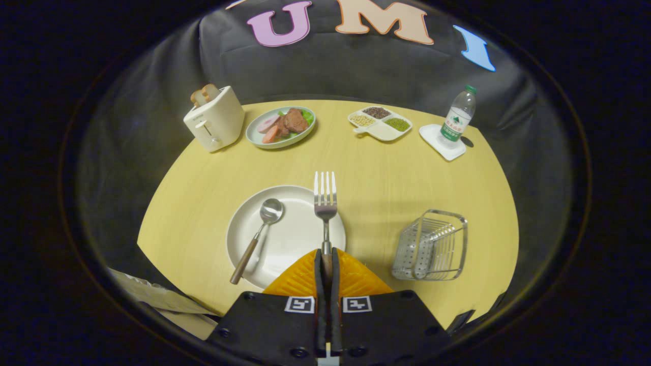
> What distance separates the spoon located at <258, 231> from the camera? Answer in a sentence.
From the viewpoint of this photo, the spoon located at <258, 231> is 27.1 cm away.
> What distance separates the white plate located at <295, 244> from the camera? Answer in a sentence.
From the viewpoint of this photo, the white plate located at <295, 244> is 27.8 cm away.
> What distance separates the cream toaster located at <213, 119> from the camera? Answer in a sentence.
From the viewpoint of this photo, the cream toaster located at <213, 119> is 34.6 cm away.
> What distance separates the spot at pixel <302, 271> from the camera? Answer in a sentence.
From the viewpoint of this photo, the spot at pixel <302, 271> is 10.2 cm away.
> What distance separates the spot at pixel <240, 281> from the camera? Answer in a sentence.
From the viewpoint of this photo, the spot at pixel <240, 281> is 24.4 cm away.
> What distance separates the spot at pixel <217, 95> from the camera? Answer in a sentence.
From the viewpoint of this photo, the spot at pixel <217, 95> is 36.5 cm away.
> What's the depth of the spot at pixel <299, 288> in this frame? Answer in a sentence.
From the lens, the spot at pixel <299, 288> is about 8.0 cm away.
